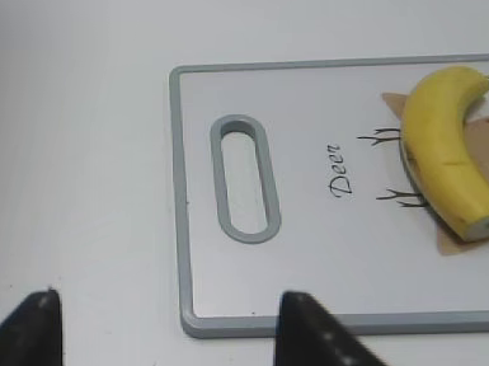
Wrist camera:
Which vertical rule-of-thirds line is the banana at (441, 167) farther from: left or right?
left

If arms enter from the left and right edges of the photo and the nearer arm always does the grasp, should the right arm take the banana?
yes

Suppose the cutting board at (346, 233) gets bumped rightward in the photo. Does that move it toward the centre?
no

